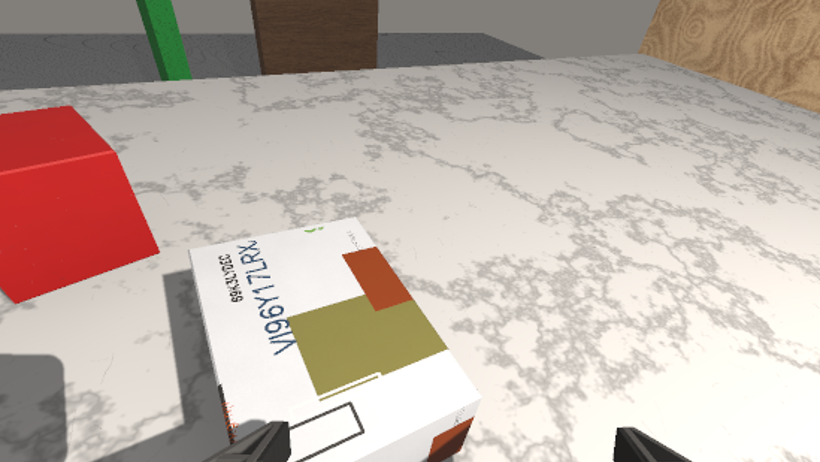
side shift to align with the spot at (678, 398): right: 11.7 cm
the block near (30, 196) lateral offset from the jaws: left: 17.8 cm
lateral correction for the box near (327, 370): left
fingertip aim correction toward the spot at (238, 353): left: 7.1 cm, up: 1.2 cm
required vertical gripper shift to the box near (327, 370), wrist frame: up: 0.6 cm
